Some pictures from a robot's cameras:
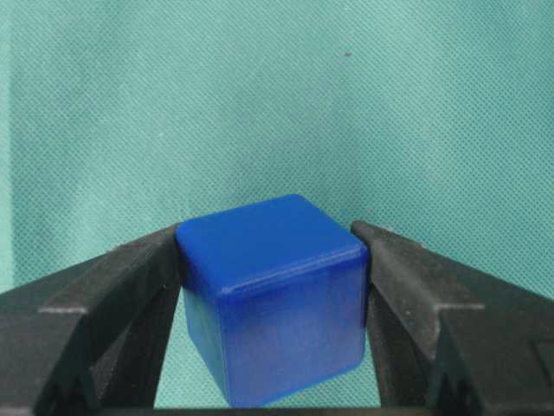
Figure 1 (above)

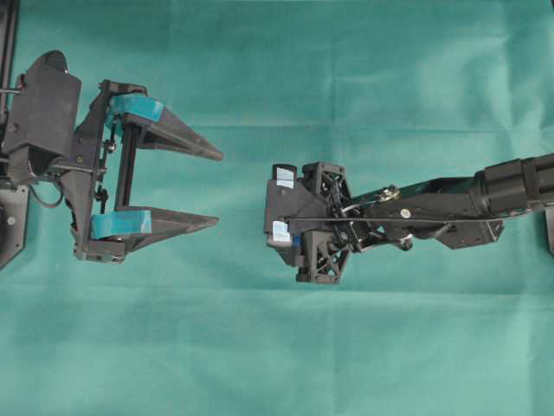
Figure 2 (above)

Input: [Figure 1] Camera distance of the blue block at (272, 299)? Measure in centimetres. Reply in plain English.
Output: 12.2 cm, roughly.
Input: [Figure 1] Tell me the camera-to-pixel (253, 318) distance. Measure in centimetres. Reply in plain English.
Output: 12.1 cm from the camera.
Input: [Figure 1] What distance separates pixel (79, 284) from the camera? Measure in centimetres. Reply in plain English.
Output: 10.1 cm or so.
